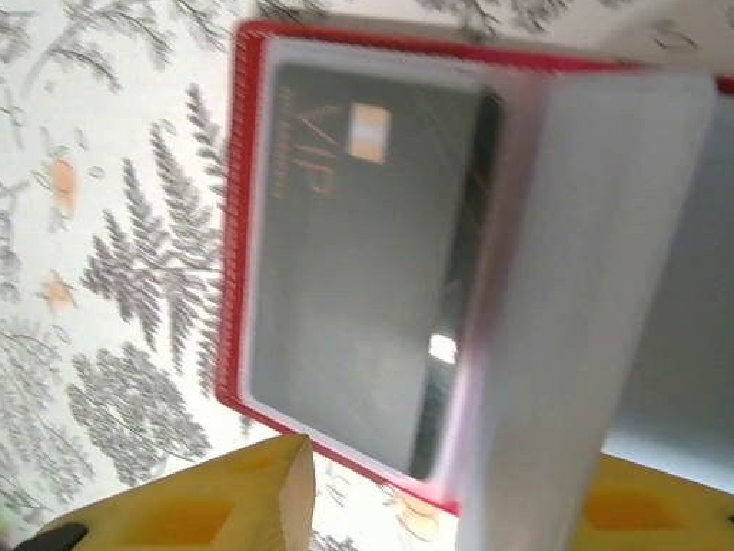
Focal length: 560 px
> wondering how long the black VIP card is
8.5 centimeters
